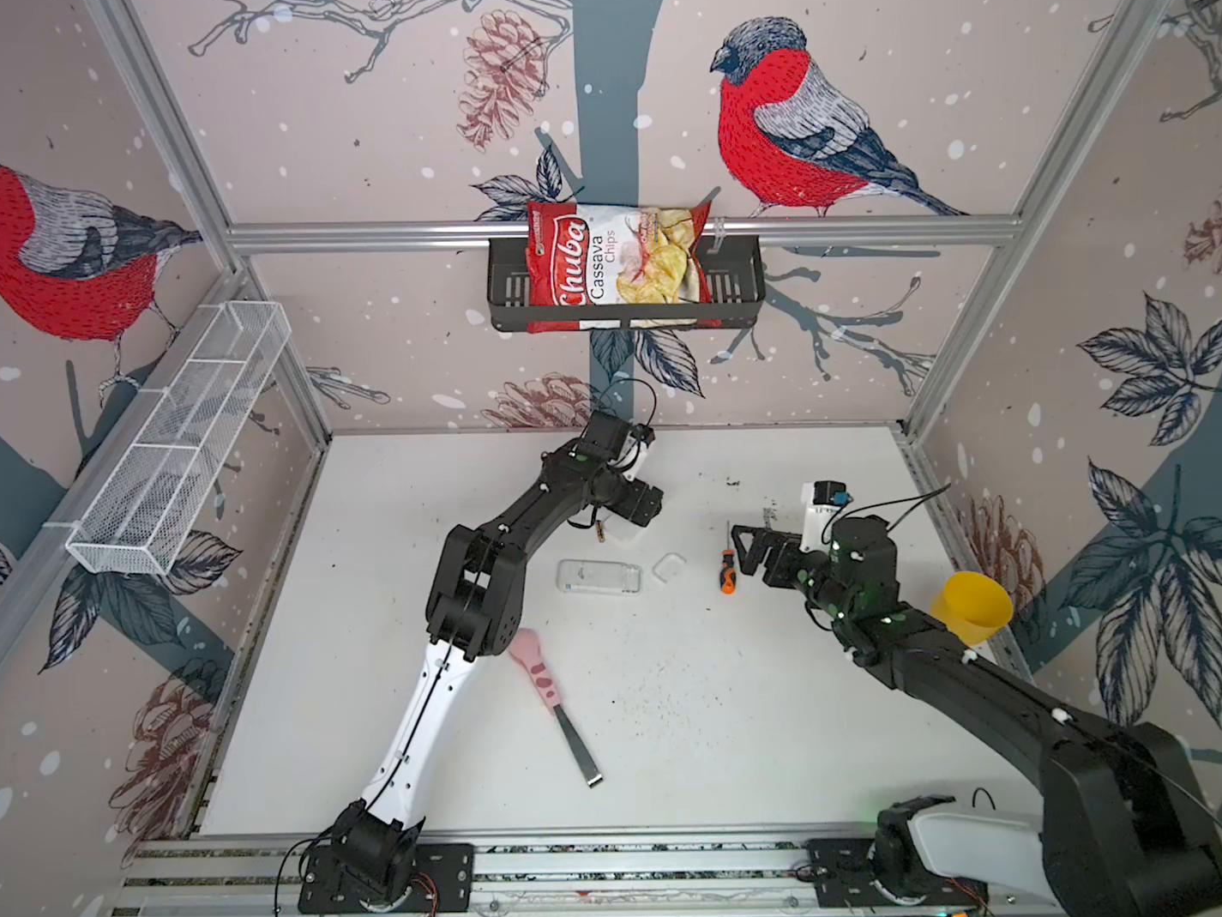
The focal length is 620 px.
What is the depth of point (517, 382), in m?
1.20
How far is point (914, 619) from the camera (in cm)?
64.5
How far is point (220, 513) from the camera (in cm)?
96.8
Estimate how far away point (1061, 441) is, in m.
0.88
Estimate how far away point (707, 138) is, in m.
0.88
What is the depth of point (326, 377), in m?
1.18
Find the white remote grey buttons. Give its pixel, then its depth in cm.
(574, 576), 100.6 cm
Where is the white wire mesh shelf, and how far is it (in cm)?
(177, 432), 80.3 cm
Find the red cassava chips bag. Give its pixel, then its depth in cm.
(588, 265), 88.7 cm
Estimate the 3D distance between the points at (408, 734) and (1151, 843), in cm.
61.9
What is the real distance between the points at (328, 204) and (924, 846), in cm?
110.9
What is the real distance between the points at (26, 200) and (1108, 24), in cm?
125.5
